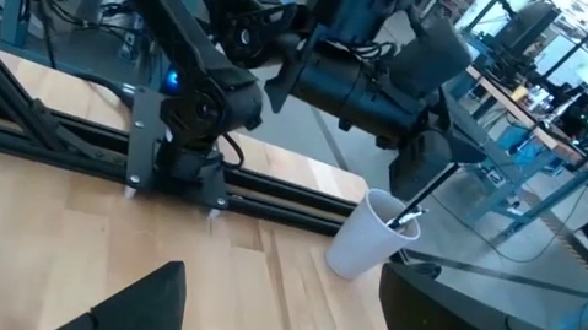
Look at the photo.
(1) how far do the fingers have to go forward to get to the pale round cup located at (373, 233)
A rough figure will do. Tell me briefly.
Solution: 350 mm or so.
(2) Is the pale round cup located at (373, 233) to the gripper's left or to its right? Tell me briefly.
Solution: My answer: right.
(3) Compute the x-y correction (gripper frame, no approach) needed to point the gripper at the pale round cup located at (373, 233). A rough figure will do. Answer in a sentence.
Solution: Shift 139 mm to the right and 139 mm down.
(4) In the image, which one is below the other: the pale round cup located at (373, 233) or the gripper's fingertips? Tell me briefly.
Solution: In the image, the gripper's fingertips are below the pale round cup located at (373, 233).
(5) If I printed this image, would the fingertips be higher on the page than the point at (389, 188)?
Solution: No.
